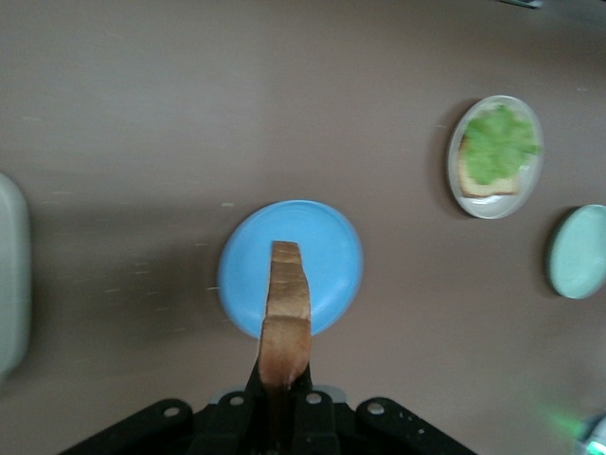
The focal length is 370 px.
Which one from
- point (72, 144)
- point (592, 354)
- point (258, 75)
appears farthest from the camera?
point (592, 354)

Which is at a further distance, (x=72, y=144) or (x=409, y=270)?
(x=409, y=270)

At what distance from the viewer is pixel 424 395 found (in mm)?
676

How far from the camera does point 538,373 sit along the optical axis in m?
0.801

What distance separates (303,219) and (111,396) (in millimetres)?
334

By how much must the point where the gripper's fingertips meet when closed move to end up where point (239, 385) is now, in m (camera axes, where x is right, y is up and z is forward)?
(-0.086, -0.158, 0.361)

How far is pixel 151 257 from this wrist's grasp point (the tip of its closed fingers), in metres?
0.335

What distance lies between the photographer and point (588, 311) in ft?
2.716

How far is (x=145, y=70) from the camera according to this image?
0.403 m

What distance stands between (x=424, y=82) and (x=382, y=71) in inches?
3.01

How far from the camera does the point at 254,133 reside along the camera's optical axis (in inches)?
18.23

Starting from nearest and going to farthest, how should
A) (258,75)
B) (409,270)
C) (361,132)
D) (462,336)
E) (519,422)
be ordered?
1. (258,75)
2. (361,132)
3. (409,270)
4. (462,336)
5. (519,422)

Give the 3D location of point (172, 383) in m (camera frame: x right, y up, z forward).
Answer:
(-0.178, -0.203, 0.487)

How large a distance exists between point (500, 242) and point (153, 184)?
1.952 ft

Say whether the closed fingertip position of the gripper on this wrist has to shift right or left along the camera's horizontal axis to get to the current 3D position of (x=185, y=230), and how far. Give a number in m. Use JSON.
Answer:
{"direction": "left", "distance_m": 0.140}

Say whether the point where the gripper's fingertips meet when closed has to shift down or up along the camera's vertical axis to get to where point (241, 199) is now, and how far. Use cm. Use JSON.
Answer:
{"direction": "up", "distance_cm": 10.4}

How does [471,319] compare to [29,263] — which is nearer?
[29,263]

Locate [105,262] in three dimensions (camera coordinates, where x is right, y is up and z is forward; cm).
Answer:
(-23.5, -3.5, 42.7)

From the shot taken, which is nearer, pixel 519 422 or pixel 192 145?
pixel 192 145

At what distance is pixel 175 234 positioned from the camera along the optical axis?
17.78 inches

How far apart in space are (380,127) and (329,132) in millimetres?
83

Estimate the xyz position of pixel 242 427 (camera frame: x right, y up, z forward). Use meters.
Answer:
(-0.018, -0.055, 0.102)

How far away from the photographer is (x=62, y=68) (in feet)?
1.230

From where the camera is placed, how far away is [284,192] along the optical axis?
19.47 inches

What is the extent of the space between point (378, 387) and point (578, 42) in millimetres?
702

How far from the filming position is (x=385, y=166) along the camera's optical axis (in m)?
0.548

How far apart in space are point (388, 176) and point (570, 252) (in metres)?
0.476
